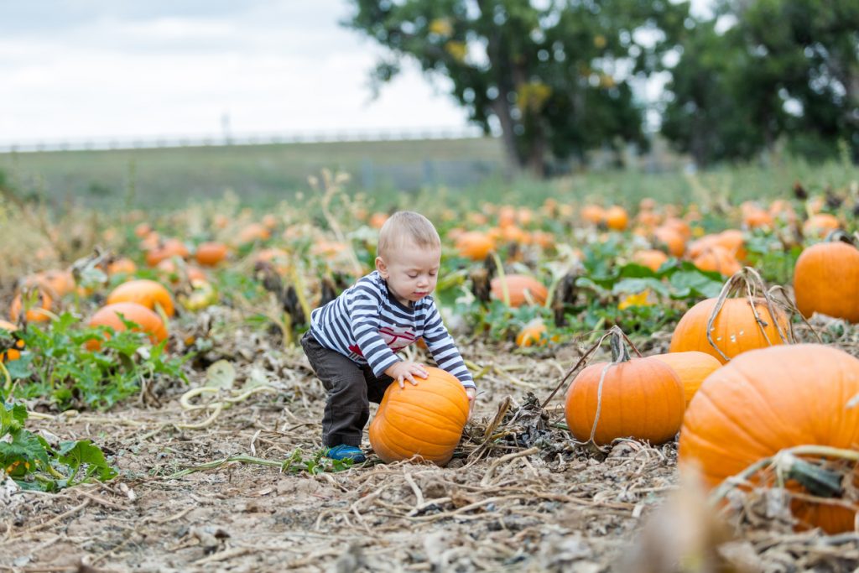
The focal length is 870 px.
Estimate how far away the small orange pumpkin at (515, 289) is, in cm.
562.1
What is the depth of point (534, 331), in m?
5.023
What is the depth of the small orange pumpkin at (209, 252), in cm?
993.0
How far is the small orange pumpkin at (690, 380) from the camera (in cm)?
316.0
